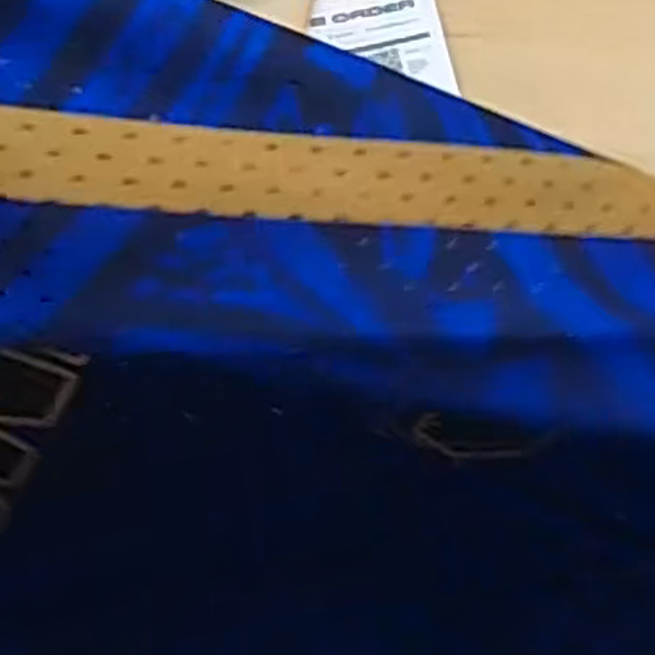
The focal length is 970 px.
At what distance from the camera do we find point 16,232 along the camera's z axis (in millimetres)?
206

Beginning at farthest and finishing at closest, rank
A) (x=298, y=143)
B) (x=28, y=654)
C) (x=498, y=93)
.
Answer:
(x=498, y=93) > (x=28, y=654) > (x=298, y=143)

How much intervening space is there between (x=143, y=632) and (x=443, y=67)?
0.44 m

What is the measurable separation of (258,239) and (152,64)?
0.04 m

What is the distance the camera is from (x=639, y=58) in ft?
2.34

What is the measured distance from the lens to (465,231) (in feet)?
0.71

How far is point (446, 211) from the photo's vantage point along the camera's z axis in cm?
21.7

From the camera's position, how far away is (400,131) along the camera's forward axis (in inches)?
8.54

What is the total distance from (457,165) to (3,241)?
0.314 ft

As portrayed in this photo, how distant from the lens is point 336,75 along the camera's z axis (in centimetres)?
21.5

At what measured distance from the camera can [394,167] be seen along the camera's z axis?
21.6 centimetres

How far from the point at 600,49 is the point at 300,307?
1.943 ft

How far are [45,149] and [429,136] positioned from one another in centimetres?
8.0

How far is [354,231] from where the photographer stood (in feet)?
0.70

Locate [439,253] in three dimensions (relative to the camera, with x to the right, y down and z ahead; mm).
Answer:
(25, -16, 215)

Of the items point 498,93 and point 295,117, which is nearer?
point 295,117

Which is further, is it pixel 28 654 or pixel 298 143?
pixel 28 654

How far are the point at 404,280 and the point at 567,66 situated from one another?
22.22 inches

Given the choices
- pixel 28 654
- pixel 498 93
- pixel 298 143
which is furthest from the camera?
pixel 498 93

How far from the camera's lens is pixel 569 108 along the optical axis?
0.71m

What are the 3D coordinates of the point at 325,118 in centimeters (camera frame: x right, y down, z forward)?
(-0.1, -4.7, 21.6)

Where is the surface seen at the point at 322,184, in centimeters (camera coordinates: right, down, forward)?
(-0.1, -3.1, 21.4)
